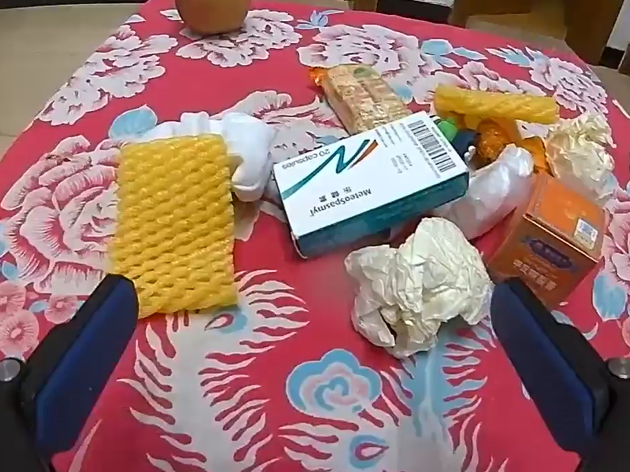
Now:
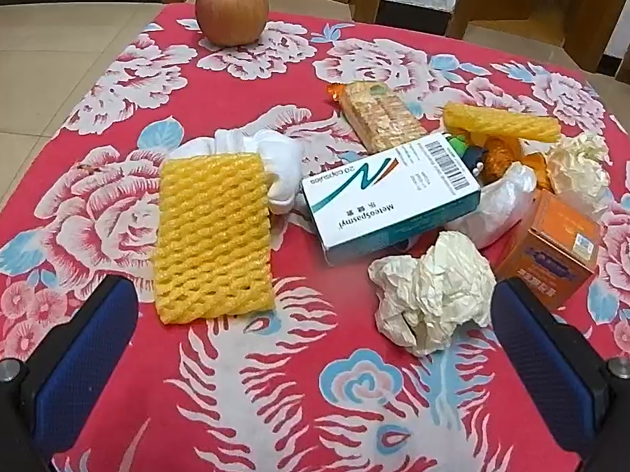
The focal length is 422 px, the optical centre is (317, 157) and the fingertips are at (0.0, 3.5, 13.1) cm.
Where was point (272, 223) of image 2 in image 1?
[238, 211]
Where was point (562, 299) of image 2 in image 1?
[564, 293]
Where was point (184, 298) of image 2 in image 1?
[141, 291]
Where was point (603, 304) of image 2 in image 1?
[610, 299]
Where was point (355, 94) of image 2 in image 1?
[338, 77]
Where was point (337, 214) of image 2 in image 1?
[309, 200]
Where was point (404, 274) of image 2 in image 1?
[380, 265]
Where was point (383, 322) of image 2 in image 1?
[359, 319]
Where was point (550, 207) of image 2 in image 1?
[548, 191]
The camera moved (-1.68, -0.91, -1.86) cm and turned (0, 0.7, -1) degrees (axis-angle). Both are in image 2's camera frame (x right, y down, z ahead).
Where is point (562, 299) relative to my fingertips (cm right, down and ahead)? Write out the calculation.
Same point in image 1: (564, 293)
Lens distortion: too large to triangulate
Depth ≈ 19.0 cm
Right of the camera ≈ 13.2 cm
Down from the camera ≈ 7.6 cm
From the fingertips = (right, down, depth) − fingertips = (13.2, 7.6, 19.0) − (0.0, 3.5, 13.1) = (13.2, 4.1, 5.9) cm
Is that point where the fingertips would close? no
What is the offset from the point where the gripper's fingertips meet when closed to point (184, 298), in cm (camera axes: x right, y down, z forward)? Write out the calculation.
Same point in image 1: (141, 291)
Lens distortion: too large to triangulate
Depth ≈ 17.9 cm
Right of the camera ≈ -6.0 cm
Down from the camera ≈ 6.5 cm
From the fingertips = (right, down, depth) − fingertips = (-6.0, 6.5, 17.9) − (0.0, 3.5, 13.1) = (-6.0, 3.0, 4.8) cm
Is that point where the fingertips would close? no
